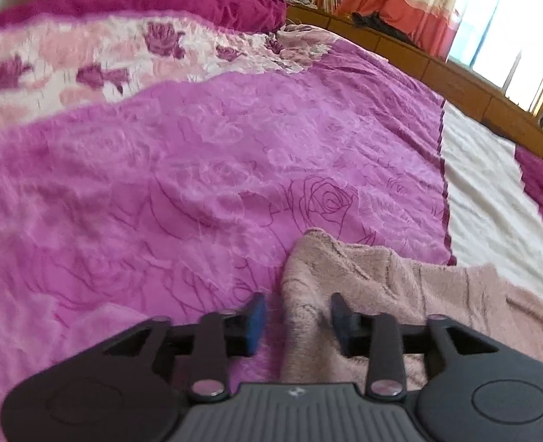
**Find the depth of the spot at (468, 290). In meters, please. A rough figure will do.**
The range from the camera to the spot at (468, 290) is 0.21 m.

**Need depth of the spot at (500, 92) from the camera. In meters, please. A rough figure will do.**
The distance from the camera to the spot at (500, 92) is 1.87 m.

**Does the spot at (365, 120) sit beyond the 0.7 m mark from the camera?**
No

**Quick one: depth of the spot at (76, 87), in meters? A rough figure will do.**
By my estimate, the spot at (76, 87) is 0.30 m from the camera.

**what depth is the spot at (90, 231) at
In meters, please. A rough figure will do.**
Looking through the camera, the spot at (90, 231) is about 0.16 m away.

**please estimate depth for the spot at (155, 61)
In meters, please. A rough figure will do.**
The distance between the lens and the spot at (155, 61) is 0.46 m.

